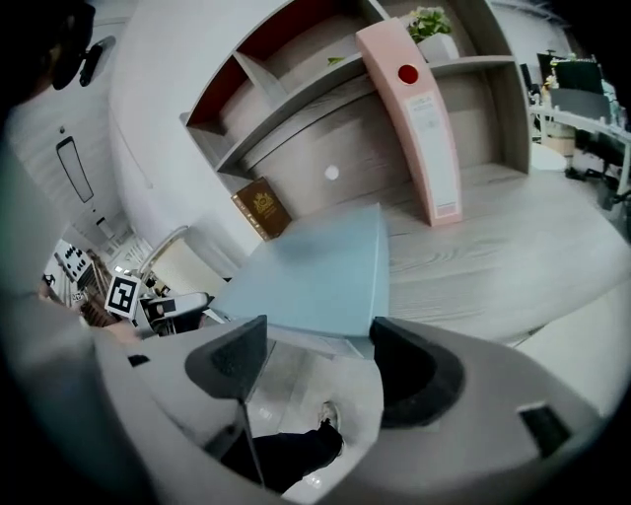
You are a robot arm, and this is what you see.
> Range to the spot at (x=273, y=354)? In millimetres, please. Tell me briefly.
The camera is separated from the spot at (x=273, y=354) by 675 mm.
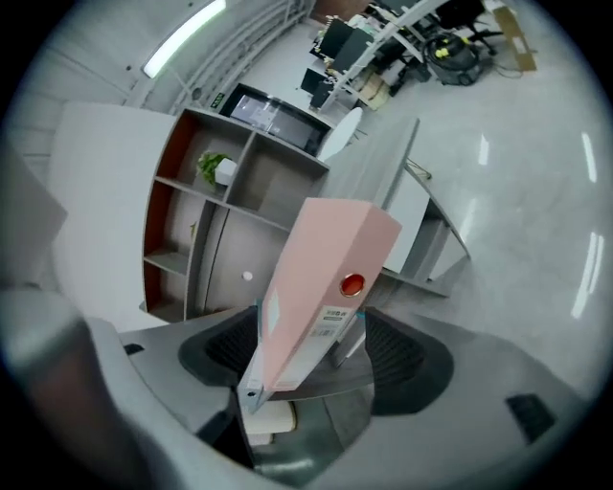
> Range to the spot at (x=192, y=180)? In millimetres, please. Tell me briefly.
The camera is separated from the spot at (x=192, y=180) by 455 mm.
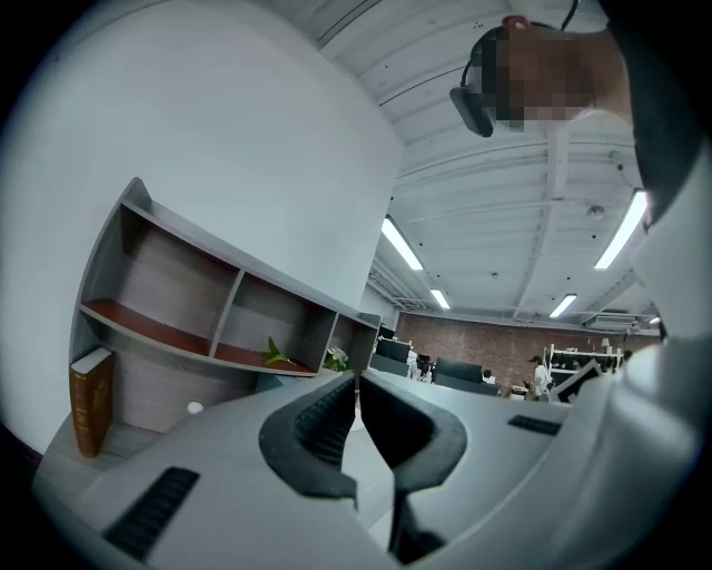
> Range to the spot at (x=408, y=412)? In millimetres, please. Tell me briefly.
The camera is separated from the spot at (x=408, y=412) by 64 mm.
